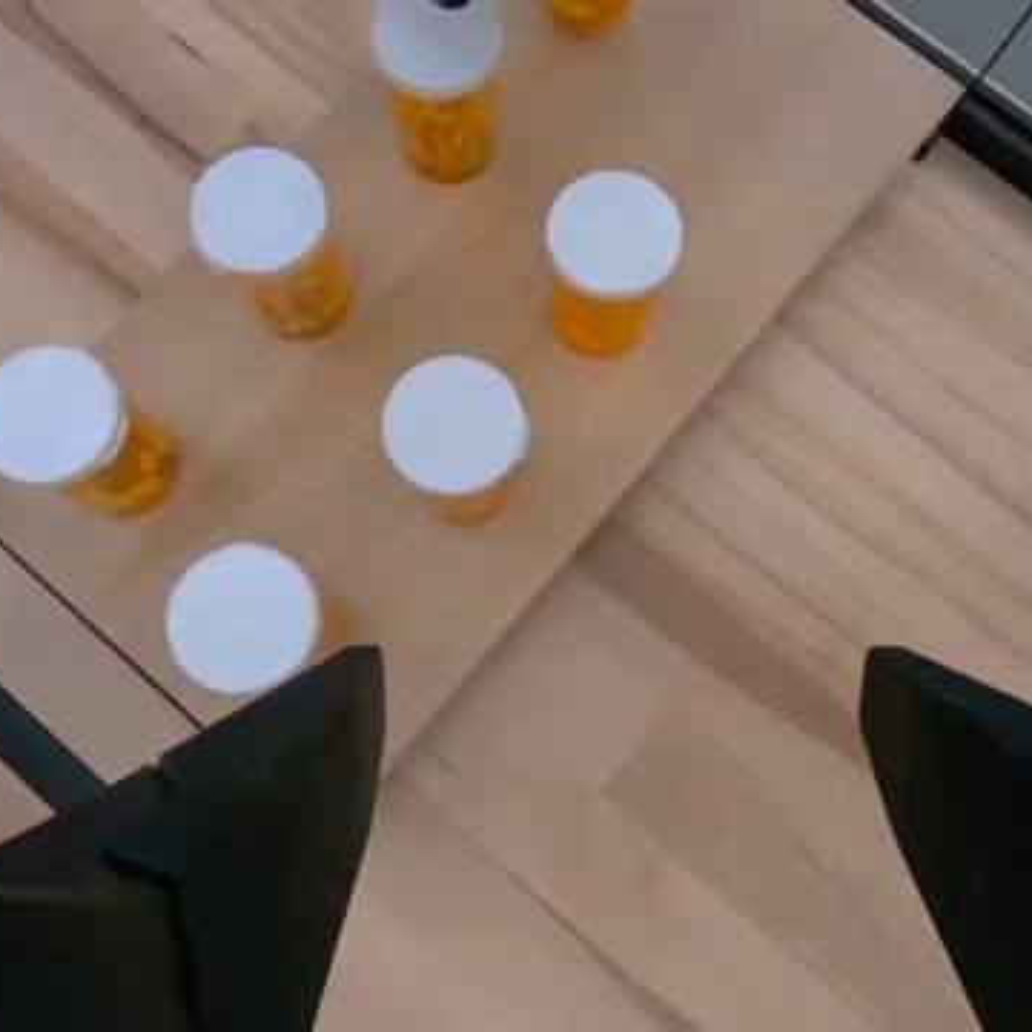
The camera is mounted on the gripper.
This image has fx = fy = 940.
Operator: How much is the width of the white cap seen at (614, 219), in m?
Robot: 0.046
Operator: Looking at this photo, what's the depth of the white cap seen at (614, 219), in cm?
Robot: 31.2
